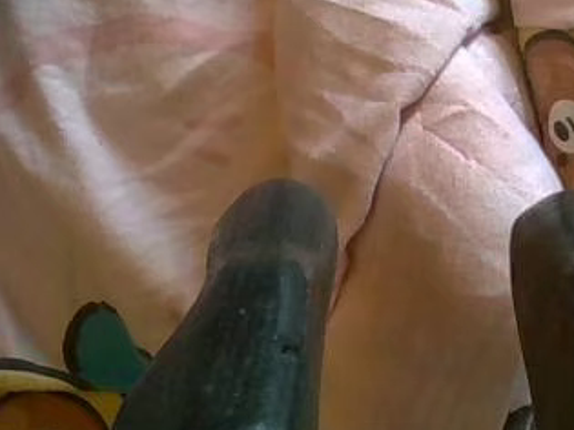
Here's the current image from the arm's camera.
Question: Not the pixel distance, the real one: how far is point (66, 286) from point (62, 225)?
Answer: ~0.9 inches

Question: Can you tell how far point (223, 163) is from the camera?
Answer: About 9.0 inches from the camera.

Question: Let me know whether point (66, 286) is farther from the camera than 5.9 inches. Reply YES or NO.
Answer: YES

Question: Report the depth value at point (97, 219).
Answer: Estimated at 9.3 inches.

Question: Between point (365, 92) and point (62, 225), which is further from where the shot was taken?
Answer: My answer is point (62, 225).

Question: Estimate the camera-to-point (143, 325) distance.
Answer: That's 9.6 inches.

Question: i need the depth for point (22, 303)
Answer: I'd estimate 9.9 inches.

